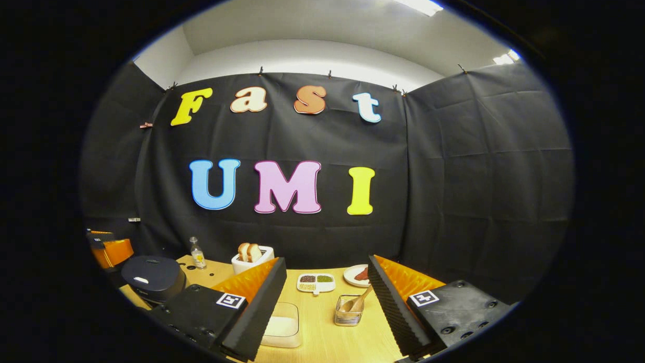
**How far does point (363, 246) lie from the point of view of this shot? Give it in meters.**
Maybe 0.960 meters.

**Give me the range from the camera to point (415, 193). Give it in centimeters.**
Point (415, 193) sits about 102.0 centimeters away.

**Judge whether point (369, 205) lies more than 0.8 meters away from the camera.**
yes

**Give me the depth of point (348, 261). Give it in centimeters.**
Maybe 93.0 centimeters.

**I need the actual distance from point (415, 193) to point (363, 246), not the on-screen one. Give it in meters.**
Roughly 0.533 meters.

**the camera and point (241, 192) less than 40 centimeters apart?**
no

